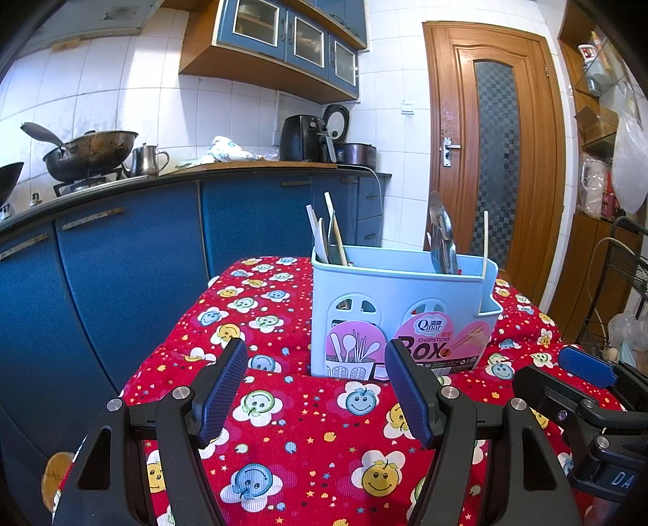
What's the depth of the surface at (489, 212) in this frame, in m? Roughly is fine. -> About 1.16m from the camera.
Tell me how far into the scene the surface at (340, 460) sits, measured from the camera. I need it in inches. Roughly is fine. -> The depth is 6in.
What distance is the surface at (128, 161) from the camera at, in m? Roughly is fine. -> Looks like 0.68m.
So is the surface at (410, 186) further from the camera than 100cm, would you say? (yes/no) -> yes
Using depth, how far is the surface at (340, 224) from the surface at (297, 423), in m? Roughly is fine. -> ~1.06m
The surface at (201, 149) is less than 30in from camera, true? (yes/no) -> no
